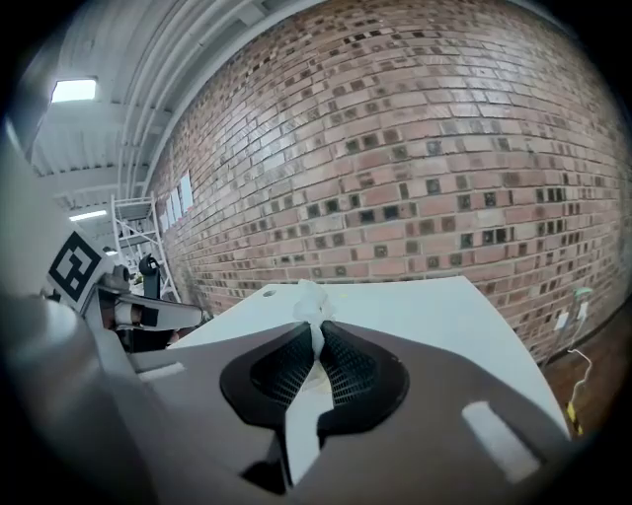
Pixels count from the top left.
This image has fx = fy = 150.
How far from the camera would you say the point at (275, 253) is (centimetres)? 66.3 centimetres.
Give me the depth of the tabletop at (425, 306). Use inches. 11.9 inches, roughly.
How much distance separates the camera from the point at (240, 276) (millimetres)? The depth is 819 millimetres.
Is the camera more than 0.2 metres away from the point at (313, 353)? no
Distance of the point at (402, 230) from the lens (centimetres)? I'd say 43.2 centimetres.
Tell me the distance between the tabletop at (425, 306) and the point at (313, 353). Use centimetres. approx 34.1 centimetres
